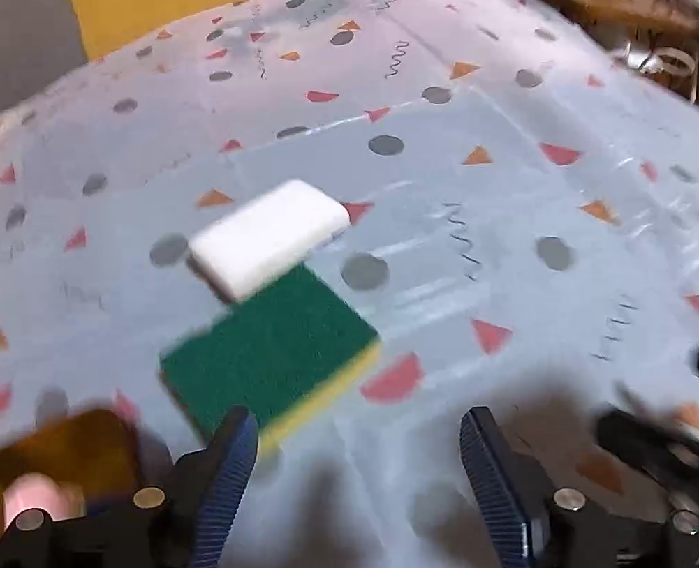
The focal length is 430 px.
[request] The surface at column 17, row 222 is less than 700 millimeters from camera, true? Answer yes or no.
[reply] yes
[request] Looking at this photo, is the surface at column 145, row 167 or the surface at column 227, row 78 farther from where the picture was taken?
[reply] the surface at column 227, row 78
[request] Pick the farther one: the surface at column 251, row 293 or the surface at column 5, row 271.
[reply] the surface at column 5, row 271
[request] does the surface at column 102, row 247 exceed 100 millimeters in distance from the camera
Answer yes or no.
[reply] yes
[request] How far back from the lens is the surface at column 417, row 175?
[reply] 337 millimeters
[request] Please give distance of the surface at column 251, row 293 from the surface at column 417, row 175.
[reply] 170 millimeters
